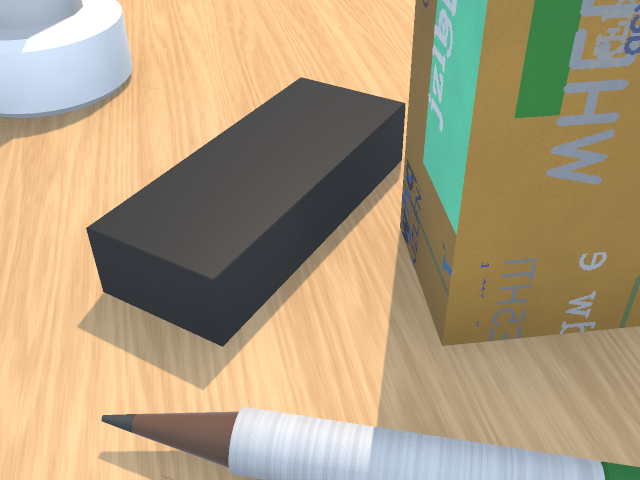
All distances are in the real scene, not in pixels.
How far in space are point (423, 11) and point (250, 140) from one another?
0.08 m

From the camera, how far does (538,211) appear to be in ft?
0.56

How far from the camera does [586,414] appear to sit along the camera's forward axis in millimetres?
177

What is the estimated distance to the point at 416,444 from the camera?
152mm

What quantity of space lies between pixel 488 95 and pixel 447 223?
0.131 feet

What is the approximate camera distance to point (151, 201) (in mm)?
210

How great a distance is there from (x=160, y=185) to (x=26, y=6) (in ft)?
0.43

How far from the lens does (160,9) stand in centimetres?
41.2

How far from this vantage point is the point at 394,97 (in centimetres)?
31.7

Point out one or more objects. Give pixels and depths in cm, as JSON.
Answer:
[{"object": "block", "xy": [247, 207], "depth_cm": 20.7}]

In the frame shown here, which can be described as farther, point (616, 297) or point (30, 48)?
point (30, 48)

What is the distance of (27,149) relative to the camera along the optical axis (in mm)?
285

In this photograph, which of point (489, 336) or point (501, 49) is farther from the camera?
point (489, 336)

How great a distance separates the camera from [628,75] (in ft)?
0.49

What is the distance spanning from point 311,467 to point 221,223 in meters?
0.08

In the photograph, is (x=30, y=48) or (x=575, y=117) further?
(x=30, y=48)

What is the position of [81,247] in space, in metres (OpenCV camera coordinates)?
(-0.079, 0.002, 0.234)

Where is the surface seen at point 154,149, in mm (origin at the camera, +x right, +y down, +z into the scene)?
(-67, -37, 284)
